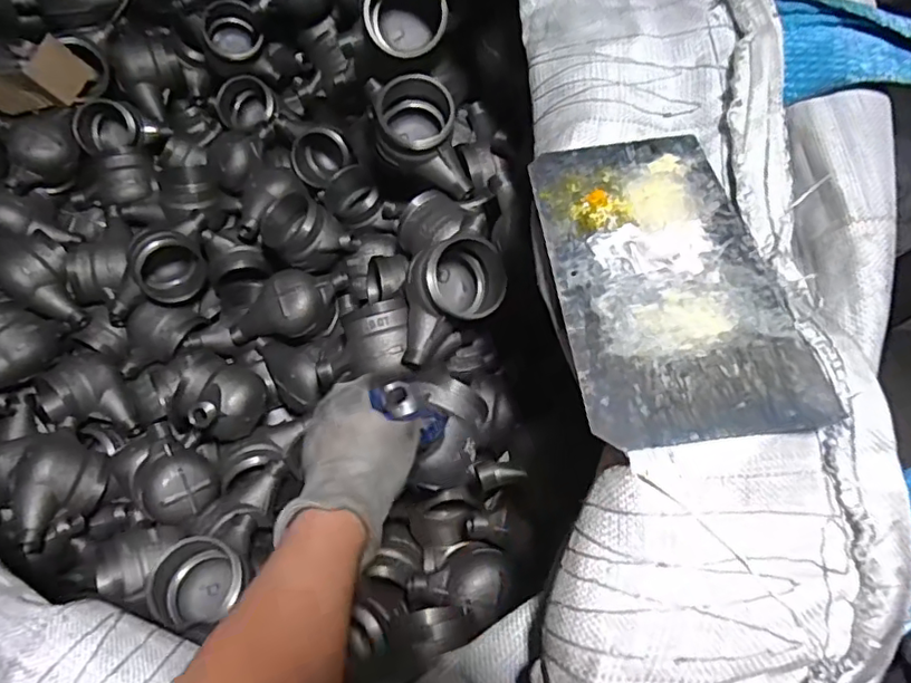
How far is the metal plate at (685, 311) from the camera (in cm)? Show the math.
Opposite edges: (651, 138), (718, 439)
Physical span ≈ 18.0 cm
Apparent span = sqrt((718 - 651)^2 + (439 - 138)^2) = 308 px
Focal length ≈ 650 px
Distance from the camera = focal length * physical span / apparent span = 650 * 18.0 / 308 = 38.0 cm
